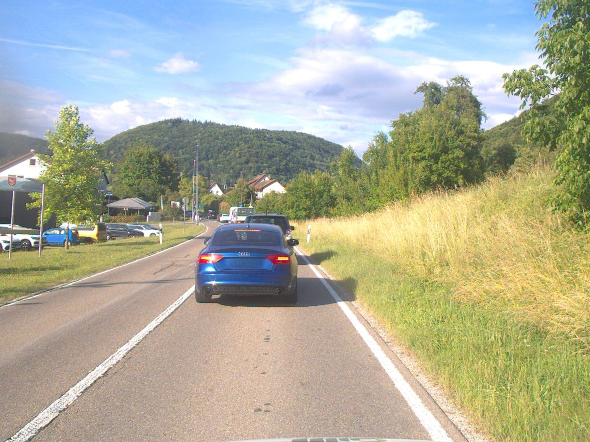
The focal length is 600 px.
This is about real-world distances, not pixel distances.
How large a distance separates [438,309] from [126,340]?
4244 millimetres

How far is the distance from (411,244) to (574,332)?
9744mm

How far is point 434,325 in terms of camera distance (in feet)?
24.5

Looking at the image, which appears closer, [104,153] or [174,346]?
[174,346]

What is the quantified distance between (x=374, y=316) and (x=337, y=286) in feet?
13.0

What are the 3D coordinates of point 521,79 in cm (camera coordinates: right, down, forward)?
(513, -305, 1334)

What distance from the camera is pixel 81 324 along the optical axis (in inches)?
328

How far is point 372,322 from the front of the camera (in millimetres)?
8935

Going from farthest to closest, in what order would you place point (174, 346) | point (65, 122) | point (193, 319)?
point (65, 122) > point (193, 319) > point (174, 346)

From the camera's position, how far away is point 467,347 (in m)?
6.32

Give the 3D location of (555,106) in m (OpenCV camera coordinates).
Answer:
(5.42, -2.27, 12.23)

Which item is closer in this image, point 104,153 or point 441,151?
point 104,153

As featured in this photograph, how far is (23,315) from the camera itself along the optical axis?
9.11 metres

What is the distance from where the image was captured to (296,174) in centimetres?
7383

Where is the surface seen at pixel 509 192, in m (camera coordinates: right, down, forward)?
(6.87, -0.87, 18.98)

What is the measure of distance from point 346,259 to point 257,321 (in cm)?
973

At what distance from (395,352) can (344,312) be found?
2.87 m

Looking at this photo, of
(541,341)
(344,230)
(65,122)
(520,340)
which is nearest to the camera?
(520,340)

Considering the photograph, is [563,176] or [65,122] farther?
[65,122]

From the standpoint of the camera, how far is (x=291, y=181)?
73881 mm

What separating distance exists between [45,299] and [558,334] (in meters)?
8.66

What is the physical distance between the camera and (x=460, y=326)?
7.62 metres

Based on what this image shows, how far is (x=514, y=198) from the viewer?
1800 cm
